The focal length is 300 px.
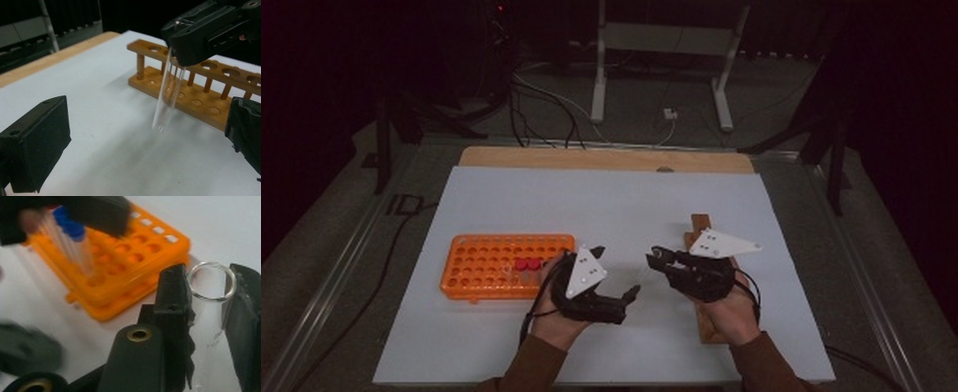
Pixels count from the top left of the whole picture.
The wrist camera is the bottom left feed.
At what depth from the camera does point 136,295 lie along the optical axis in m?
0.302

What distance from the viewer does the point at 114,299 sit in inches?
11.17

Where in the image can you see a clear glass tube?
(207, 308)

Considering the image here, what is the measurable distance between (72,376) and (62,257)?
117 millimetres

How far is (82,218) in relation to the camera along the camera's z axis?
18.3cm

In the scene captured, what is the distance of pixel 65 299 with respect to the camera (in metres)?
0.323

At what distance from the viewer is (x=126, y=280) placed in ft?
0.913

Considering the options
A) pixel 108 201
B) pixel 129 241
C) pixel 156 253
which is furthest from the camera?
pixel 129 241

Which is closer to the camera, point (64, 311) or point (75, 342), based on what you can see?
point (75, 342)

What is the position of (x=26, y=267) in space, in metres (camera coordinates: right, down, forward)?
(-0.128, -0.035, 0.392)

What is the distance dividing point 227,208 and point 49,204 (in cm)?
31.1

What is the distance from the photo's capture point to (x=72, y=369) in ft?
0.912

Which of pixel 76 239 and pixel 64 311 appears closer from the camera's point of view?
pixel 76 239

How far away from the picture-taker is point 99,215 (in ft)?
0.584

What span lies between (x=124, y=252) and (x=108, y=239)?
0.028 m

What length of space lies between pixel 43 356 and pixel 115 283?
0.170 m

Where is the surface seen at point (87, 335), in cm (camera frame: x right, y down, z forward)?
(-4.1, 4.0, 30.1)

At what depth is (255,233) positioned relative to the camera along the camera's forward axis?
1.191 feet
